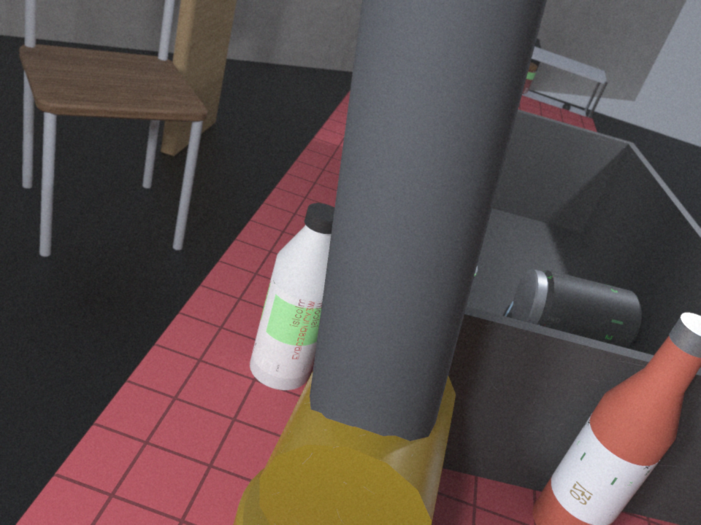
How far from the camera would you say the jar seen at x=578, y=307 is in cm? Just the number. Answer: 78.2
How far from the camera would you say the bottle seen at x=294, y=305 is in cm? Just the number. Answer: 60.0
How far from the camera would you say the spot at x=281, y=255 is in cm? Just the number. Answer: 60.0
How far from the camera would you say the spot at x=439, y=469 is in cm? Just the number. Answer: 42.4
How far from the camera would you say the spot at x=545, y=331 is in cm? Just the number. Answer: 54.4
